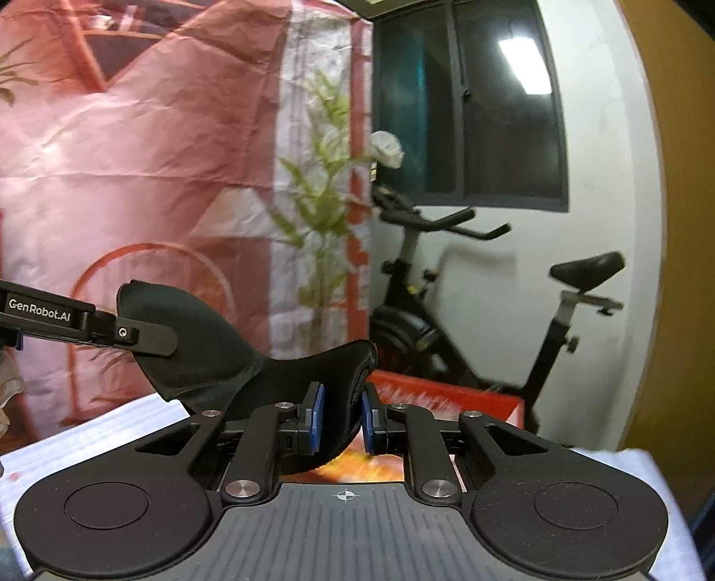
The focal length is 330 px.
what depth is the pink printed backdrop at (134, 157) at
Answer:
Around 21 in
hey which is further back, the spot at pixel (357, 153) or the spot at pixel (484, 282)
Answer:
The spot at pixel (484, 282)
How far is it from the pink printed backdrop at (134, 157) over to the spot at pixel (161, 232)?
Answer:
Around 7 in
Does the spot at pixel (414, 70) fall at a range of less than 100 in from the camera?
Answer:
Yes
How far is the spot at pixel (484, 282) from the spot at pixel (175, 57)?
Answer:
Around 49 in
dist the spot at pixel (414, 70) to the spot at pixel (357, 153)?
Answer:
Around 40 in
